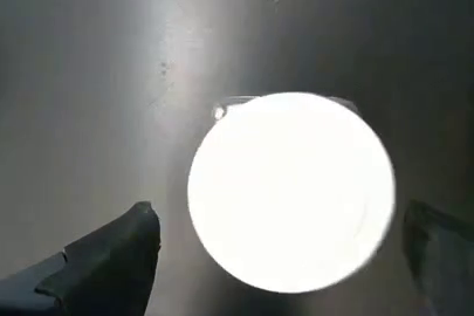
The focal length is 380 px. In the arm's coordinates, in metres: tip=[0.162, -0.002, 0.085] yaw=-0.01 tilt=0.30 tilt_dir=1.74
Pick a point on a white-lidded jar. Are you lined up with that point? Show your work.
White-lidded jar: pixel (290, 190)
Where the gripper would land: (279, 221)
Error right in the image ≈ 0.001 m
Error up in the image ≈ 0.013 m
Image right, in the arm's axes = (cos(yaw), sin(yaw)) = (cos(-0.01), sin(-0.01)) = (1.000, -0.010)
Image up, in the arm's axes = (-sin(yaw), cos(yaw)) = (0.010, 1.000)
Move = error right * image right + error up * image up = 0.001 * (1.000, -0.010) + 0.013 * (0.010, 1.000) = (0.001, 0.013) m
Goal = tip + move = (0.162, -0.002) + (0.001, 0.013) = (0.163, 0.011) m
Distance to move = sqrt(0.001^2 + 0.013^2) = 0.013 m
Lined up (within 0.02 m)? 0.013 < 0.02, so yes
